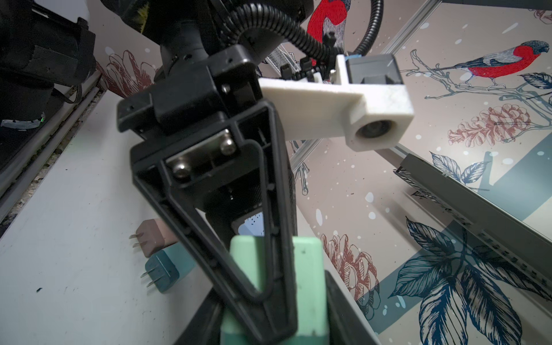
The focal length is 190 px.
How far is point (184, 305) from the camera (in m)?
0.243
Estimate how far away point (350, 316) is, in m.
0.066
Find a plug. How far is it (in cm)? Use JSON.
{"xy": [154, 235], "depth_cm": 25.5}
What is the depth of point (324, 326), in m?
0.071
